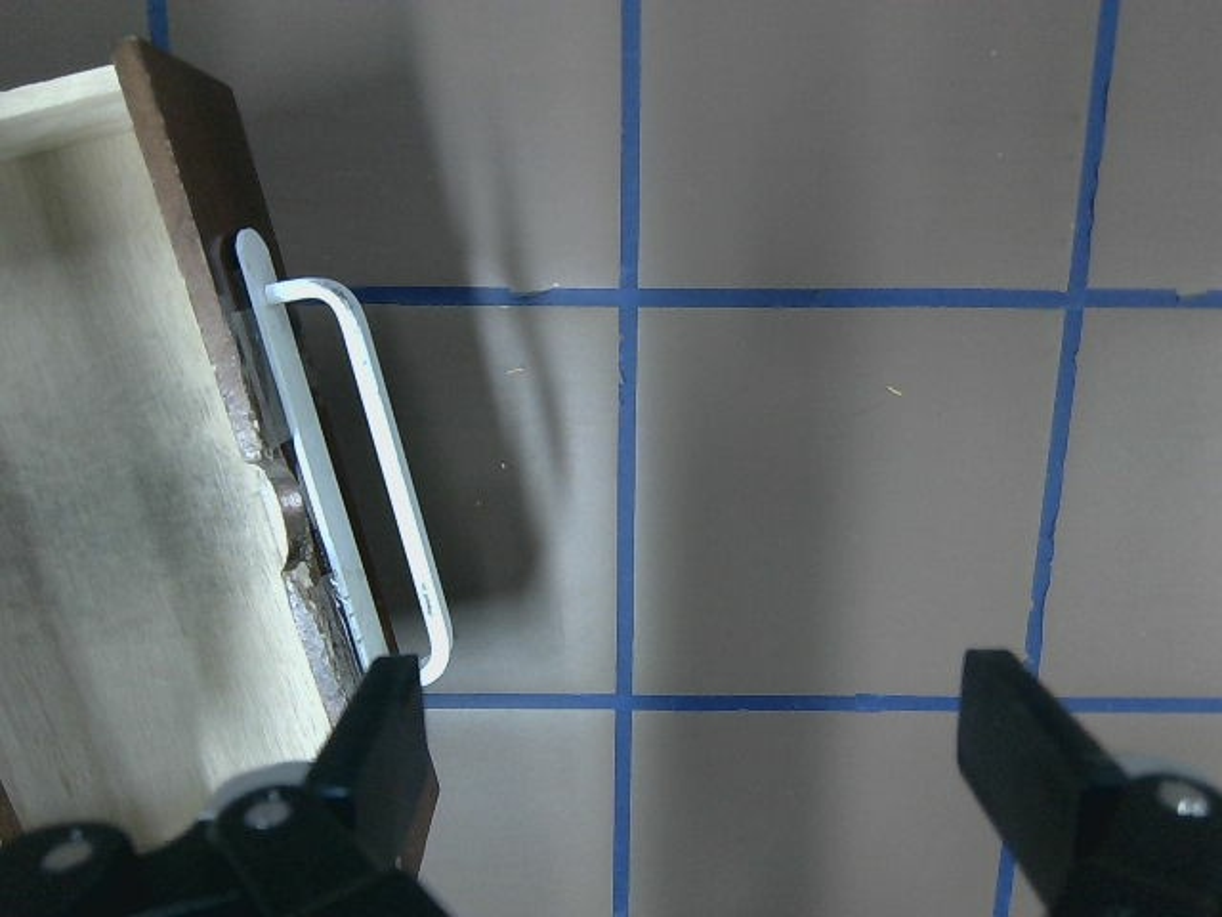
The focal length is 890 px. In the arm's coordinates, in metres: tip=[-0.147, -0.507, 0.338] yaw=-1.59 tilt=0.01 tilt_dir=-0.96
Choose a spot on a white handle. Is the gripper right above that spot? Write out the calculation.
White handle: pixel (270, 295)
Where the gripper would land: (655, 405)
Error right in the image ≈ -0.140 m
Error up in the image ≈ 0.065 m
Image right, in the arm's axes = (cos(yaw), sin(yaw)) = (cos(-1.59), sin(-1.59)) = (-0.019, -1.000)
Image up, in the arm's axes = (-sin(yaw), cos(yaw)) = (1.000, -0.019)
Move = error right * image right + error up * image up = -0.140 * (-0.019, -1.000) + 0.065 * (1.000, -0.019) = (0.068, 0.139) m
Goal = tip + move = (-0.147, -0.507) + (0.068, 0.139) = (-0.079, -0.368) m
Length of the move = sqrt(0.068^2 + 0.139^2) = 0.155 m
Lined up (within 0.02 m)? 0.155 >= 0.02, so no
